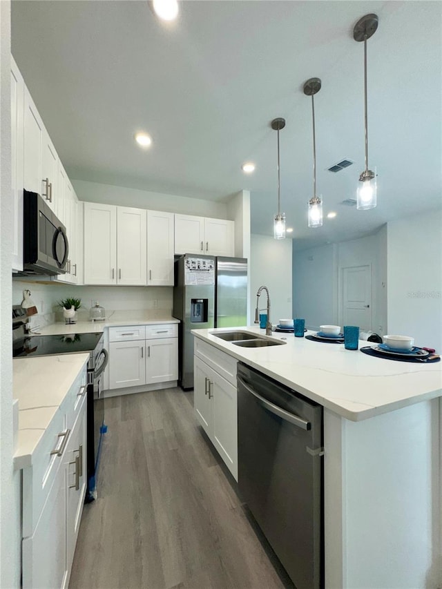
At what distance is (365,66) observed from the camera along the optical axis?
1.43 meters

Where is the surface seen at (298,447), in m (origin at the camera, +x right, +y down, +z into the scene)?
(0.30, 0.59, 0.89)

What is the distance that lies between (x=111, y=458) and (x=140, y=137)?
9.43 feet

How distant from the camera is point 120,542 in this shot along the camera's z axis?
1.20m

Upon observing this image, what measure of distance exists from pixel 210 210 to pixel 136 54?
2526mm

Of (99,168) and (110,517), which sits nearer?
(110,517)

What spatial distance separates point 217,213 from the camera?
13.2ft

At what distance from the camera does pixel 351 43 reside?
1411mm

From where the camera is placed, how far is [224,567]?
3.58ft

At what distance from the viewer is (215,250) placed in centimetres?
362

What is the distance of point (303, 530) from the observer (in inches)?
33.9

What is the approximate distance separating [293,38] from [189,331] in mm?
2747

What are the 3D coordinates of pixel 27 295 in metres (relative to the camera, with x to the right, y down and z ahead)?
(-1.69, 0.01, 2.02)

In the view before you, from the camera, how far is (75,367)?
122 centimetres

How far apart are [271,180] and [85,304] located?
313cm

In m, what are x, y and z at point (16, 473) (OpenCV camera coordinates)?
(-0.51, 0.44, 0.57)

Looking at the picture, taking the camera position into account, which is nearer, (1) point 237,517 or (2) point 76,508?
(2) point 76,508

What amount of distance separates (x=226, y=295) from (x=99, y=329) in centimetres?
164

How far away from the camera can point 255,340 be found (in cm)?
187

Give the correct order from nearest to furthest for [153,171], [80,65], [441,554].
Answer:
[441,554]
[80,65]
[153,171]

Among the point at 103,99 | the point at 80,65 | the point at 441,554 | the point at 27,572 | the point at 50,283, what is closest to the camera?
the point at 27,572

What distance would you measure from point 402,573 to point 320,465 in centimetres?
56

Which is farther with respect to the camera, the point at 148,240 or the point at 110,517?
the point at 148,240
